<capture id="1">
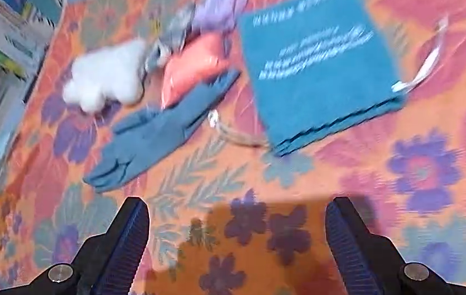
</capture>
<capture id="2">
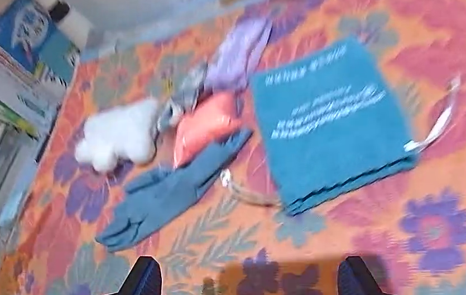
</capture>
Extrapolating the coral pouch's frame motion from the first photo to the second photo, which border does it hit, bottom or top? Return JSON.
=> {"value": "bottom"}
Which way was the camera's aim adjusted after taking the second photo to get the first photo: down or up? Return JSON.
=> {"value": "down"}
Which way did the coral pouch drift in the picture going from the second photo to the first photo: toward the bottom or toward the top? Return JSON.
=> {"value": "toward the top"}
